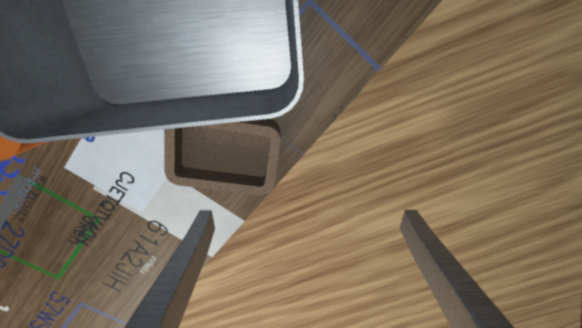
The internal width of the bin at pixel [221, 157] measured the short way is 3.6 cm.
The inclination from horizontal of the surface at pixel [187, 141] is 0 degrees.
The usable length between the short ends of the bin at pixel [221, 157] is 6.0 cm.
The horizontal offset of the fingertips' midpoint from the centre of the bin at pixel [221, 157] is 5.4 cm.
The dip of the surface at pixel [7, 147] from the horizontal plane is 0 degrees.
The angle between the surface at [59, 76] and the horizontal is 90 degrees.
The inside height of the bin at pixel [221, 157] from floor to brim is 1.6 cm.
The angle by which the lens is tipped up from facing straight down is 23 degrees.
